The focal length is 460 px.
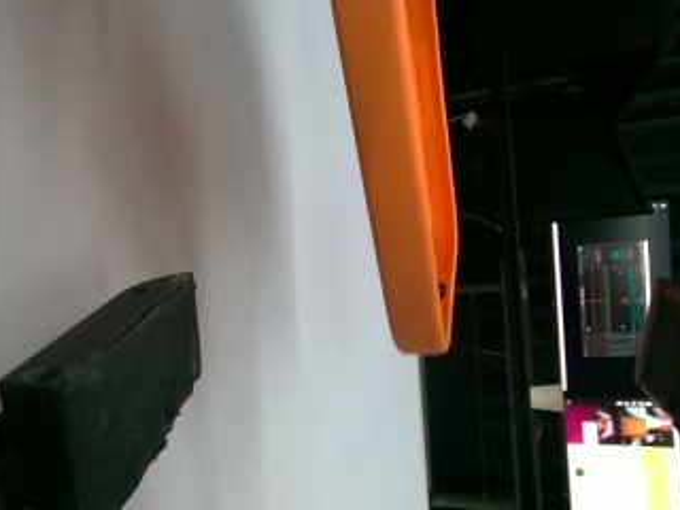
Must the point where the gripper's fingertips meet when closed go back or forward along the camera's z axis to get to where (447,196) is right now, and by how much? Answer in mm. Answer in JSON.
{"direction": "forward", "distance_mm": 46}

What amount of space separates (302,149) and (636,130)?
1.73 meters

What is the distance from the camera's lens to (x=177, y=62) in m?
0.15

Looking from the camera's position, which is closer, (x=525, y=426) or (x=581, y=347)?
(x=525, y=426)

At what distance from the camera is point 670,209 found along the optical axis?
1.52 m

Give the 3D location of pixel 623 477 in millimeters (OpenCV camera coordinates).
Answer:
(896, 703, 1391)

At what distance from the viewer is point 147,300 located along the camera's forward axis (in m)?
0.07

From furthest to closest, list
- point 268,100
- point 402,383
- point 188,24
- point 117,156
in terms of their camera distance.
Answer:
point 402,383
point 268,100
point 188,24
point 117,156

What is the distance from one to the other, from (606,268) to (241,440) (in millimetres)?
1455

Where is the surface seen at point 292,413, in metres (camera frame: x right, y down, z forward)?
(-0.021, 0.072, 0.211)

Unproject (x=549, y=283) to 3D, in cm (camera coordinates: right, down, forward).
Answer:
(66.8, 9.2, 142.9)

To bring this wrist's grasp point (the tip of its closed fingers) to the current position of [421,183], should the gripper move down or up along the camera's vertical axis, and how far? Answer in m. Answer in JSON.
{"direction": "up", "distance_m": 0.020}

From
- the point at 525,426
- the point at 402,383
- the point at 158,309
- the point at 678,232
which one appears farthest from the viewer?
the point at 678,232

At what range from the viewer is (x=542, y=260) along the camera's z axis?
4.767 feet

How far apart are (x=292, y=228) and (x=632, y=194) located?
4.565 ft

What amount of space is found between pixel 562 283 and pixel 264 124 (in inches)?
55.35

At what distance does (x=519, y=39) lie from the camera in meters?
1.22

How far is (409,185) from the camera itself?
0.08 m

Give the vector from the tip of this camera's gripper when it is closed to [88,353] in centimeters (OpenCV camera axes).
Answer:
(-4.7, 0.6, -5.3)

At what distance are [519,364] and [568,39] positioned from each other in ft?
2.82

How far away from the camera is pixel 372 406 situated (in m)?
0.31

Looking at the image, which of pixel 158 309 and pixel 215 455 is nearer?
pixel 158 309

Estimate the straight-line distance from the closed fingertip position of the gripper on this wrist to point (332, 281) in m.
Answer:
0.15

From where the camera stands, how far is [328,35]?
0.927 ft

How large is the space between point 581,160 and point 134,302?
1523 mm

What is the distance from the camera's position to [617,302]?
4.448 ft

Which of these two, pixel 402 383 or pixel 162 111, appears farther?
pixel 402 383
